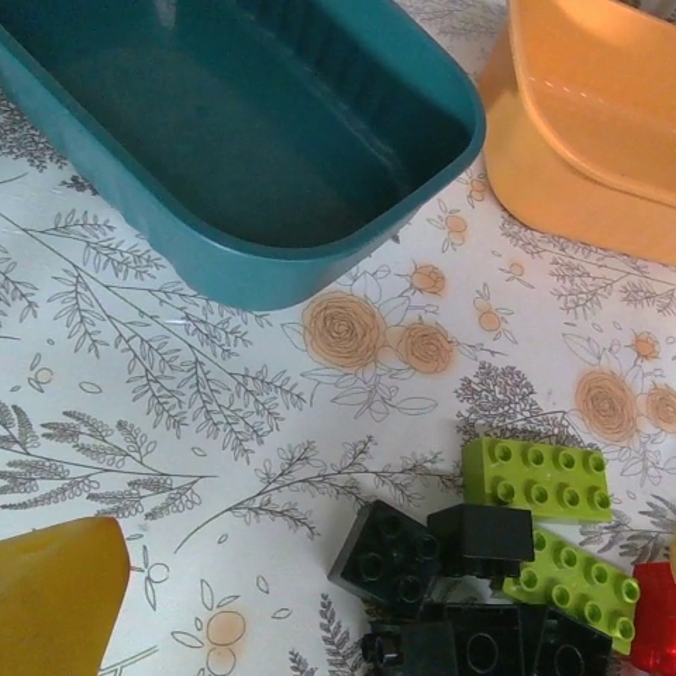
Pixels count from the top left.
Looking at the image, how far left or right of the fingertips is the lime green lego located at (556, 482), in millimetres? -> right 71 mm
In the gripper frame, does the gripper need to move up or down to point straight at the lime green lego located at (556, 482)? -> down
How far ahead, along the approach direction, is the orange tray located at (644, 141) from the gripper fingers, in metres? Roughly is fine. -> 0.36 m
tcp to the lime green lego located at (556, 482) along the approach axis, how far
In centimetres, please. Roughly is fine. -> 12 cm
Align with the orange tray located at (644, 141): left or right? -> right
